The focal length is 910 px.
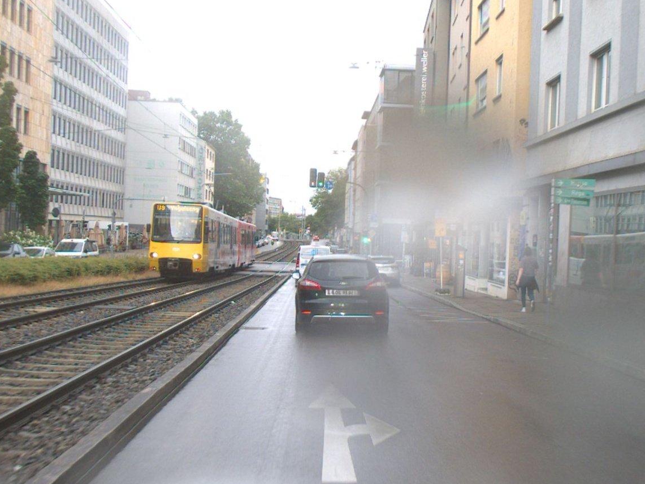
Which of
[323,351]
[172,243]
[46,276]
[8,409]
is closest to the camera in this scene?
[8,409]

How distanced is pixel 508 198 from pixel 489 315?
26.1 ft

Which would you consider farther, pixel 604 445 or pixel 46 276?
pixel 46 276

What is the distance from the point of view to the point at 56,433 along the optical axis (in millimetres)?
7692

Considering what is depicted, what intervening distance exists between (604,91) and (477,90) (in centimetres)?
1725

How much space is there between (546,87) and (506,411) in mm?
19016

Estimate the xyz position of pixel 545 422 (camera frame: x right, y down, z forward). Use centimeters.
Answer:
(213, 164, 866)

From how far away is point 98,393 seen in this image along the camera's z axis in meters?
10.1

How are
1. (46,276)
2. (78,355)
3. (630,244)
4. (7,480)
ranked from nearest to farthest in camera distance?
1. (7,480)
2. (78,355)
3. (630,244)
4. (46,276)

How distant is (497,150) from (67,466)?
1170 inches

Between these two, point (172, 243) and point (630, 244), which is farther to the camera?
point (172, 243)

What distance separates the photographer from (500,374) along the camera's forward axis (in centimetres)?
1216

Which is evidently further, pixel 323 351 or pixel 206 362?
pixel 323 351

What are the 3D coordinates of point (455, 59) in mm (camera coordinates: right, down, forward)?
(7053, -9146, 48015)

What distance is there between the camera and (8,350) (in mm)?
13639

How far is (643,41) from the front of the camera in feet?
60.9

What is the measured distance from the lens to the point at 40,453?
6819mm

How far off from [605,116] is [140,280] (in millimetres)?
25718

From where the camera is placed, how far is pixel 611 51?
68.3 ft

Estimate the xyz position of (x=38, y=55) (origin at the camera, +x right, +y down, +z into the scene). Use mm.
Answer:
(-20012, -12578, 65124)

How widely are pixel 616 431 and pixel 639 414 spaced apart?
1045 mm

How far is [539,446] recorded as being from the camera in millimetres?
7613

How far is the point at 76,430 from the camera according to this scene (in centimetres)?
757
